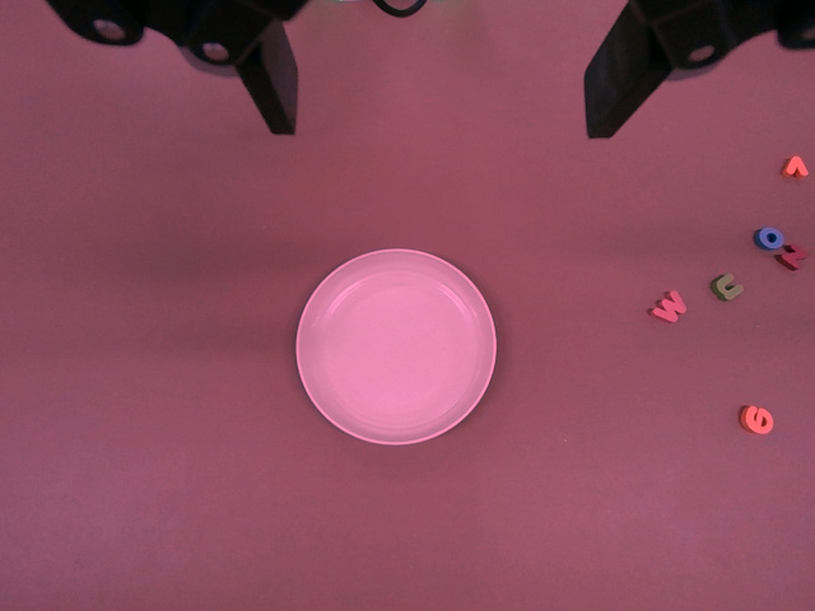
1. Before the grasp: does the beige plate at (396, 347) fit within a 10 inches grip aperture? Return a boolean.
True
